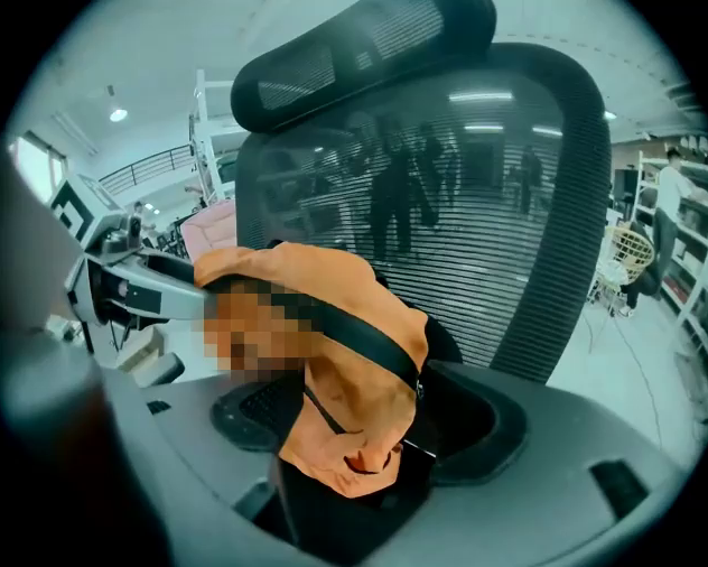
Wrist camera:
Estimate the distance that separates the spot at pixel (260, 203) and the spot at pixel (334, 179). In mm, please. Number only.
Answer:
160
How much distance separates the camera from the spot at pixel (231, 221)? In mm, please. Number only.
Answer:
1006
Distance between the spot at pixel (280, 150) and the spot at pixel (247, 241) please
In mm, please. Number only.
Answer:
176
what depth is the spot at pixel (263, 225) at
In mm, please. Number only.
Answer:
275
Which is closer: the spot at pixel (334, 179), the spot at pixel (260, 203)?
Answer:
spot at pixel (334, 179)
Distance from camera to the spot at pixel (247, 241): does it exceed 700 millimeters? Write 1 for yes and 0 for no.
Answer:
0
From where this photo was taken, how far away is the spot at pixel (252, 211)? In mm, please. Number only.
Answer:
275
